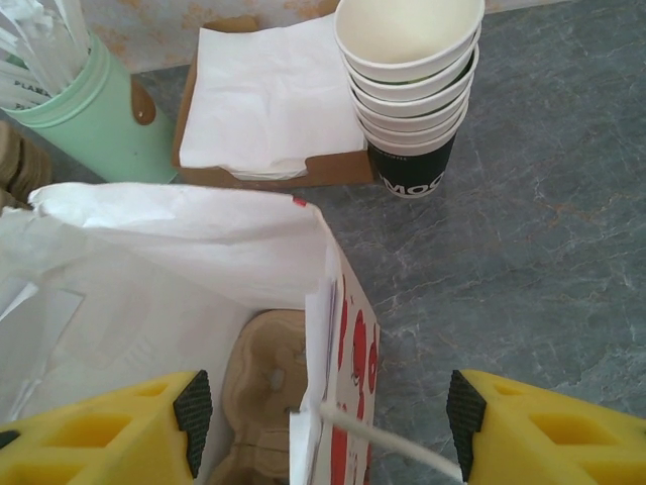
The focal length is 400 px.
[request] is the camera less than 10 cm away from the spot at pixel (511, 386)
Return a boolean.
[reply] True
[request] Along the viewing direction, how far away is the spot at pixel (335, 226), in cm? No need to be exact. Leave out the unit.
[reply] 40
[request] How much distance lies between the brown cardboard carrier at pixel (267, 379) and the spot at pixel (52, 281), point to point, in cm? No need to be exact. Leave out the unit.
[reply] 21
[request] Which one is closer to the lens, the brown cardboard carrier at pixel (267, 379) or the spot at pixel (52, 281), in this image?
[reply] spot at pixel (52, 281)
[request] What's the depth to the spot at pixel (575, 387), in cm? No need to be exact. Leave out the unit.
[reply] 31
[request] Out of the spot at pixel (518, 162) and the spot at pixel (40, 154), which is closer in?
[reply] spot at pixel (518, 162)
